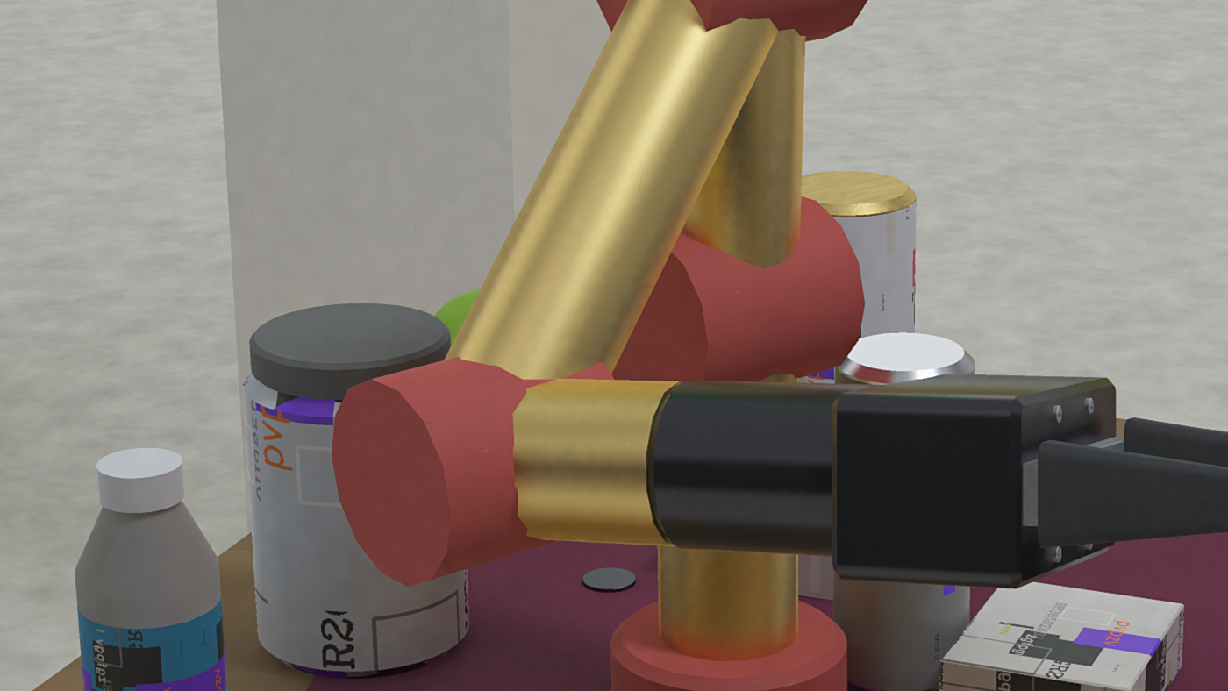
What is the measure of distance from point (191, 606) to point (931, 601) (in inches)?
11.20

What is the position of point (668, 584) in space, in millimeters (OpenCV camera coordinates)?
(20, 89, 1135)

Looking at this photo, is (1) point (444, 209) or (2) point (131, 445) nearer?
(1) point (444, 209)

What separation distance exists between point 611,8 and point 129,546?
253mm

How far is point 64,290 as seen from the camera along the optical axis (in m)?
4.036

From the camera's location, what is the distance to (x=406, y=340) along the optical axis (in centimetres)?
118.6

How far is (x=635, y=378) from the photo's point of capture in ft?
3.625

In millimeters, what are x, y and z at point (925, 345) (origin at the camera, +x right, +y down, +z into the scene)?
(119, 0, 1163)

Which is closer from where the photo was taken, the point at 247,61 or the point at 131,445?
the point at 247,61

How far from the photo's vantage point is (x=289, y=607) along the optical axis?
1198mm

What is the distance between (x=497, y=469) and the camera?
37.94 inches

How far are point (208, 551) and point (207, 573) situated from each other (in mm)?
10

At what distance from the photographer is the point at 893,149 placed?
4644mm

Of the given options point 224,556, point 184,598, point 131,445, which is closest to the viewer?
point 184,598

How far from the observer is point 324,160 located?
244.0 cm

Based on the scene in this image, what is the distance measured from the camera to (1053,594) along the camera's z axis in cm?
120.2

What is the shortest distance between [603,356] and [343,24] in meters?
1.434
